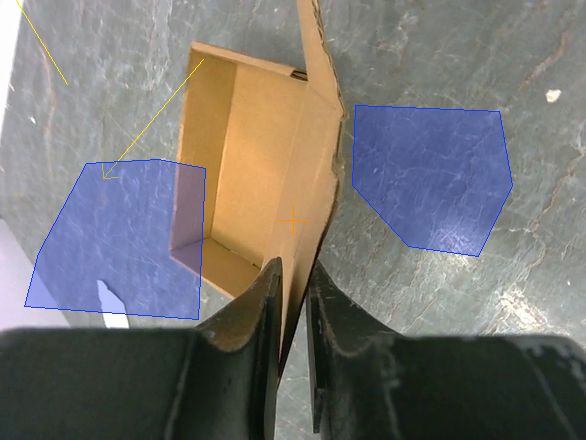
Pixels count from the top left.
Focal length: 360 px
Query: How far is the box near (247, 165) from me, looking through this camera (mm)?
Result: ~314 mm.
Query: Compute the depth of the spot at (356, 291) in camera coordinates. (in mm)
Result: ~291 mm.
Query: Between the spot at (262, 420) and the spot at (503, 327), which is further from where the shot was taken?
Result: The spot at (503, 327).
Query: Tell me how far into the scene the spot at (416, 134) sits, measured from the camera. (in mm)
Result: ~243 mm.
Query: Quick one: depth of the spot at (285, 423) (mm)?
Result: ~362 mm.
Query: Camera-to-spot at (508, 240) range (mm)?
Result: ~226 mm.
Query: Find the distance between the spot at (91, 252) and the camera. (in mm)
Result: ~497 mm.
